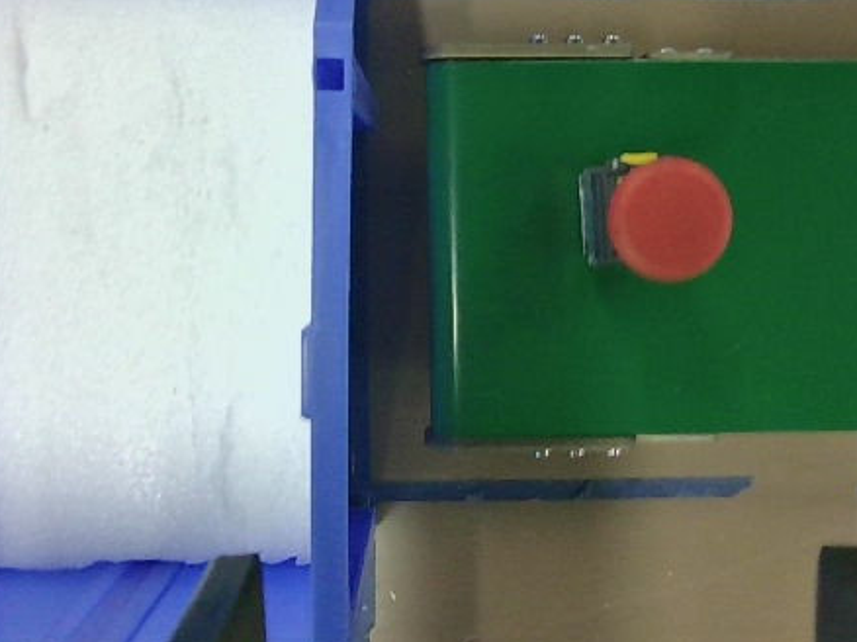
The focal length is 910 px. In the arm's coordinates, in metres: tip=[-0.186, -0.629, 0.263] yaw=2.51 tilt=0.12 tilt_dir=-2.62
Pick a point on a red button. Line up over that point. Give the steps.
Red button: at (668, 222)
Where the gripper would land: (477, 396)
Error right in the image ≈ 0.064 m
Error up in the image ≈ 0.064 m
Image right, in the arm's axes = (cos(yaw), sin(yaw)) = (cos(2.51), sin(2.51)) = (-0.807, 0.590)
Image up, in the arm's axes = (-sin(yaw), cos(yaw)) = (-0.590, -0.807)
Move = error right × image right + error up × image up = 0.064 × (-0.807, 0.590) + 0.064 × (-0.590, -0.807) = (-0.089, -0.014) m
New position = tip + move = (-0.186, -0.629) + (-0.089, -0.014) = (-0.275, -0.643) m
Length of the move = √((-0.089)² + (-0.014)²) = 0.090 m
Lined up before the move (within 0.02 m)? 0.090 ≥ 0.02, so no
